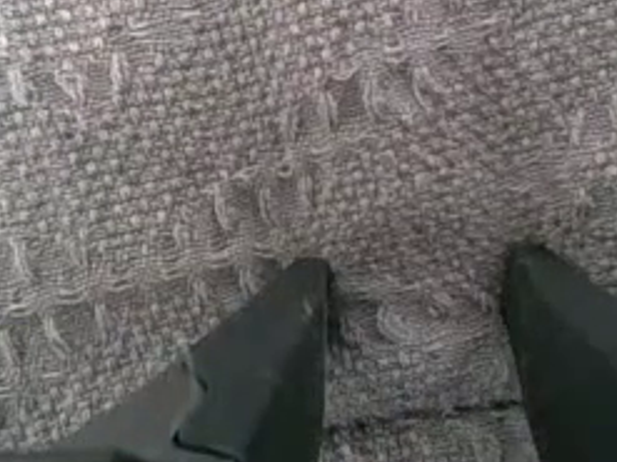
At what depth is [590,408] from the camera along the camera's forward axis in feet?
0.27

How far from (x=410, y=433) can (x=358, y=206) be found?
31 mm

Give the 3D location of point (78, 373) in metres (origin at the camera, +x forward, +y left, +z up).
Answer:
(0.117, 0.032, -0.020)

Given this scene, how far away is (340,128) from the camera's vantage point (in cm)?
10.6

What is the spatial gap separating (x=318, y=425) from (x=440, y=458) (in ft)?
0.07

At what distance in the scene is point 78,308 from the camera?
0.381ft

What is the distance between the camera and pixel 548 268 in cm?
9.8

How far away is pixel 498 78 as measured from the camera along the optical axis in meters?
0.10

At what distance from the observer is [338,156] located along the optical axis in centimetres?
10.7

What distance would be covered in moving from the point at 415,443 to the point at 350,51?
2.06 inches

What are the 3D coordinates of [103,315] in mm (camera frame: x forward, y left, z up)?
(116, 28, -12)

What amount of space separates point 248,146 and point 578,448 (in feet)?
0.18

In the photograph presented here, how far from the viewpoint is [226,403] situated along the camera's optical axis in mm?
67

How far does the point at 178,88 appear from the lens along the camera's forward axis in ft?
0.36

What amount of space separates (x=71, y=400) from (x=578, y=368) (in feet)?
0.23

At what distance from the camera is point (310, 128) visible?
107 millimetres

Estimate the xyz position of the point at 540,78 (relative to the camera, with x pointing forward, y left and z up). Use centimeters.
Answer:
(10.3, -3.0, 2.0)
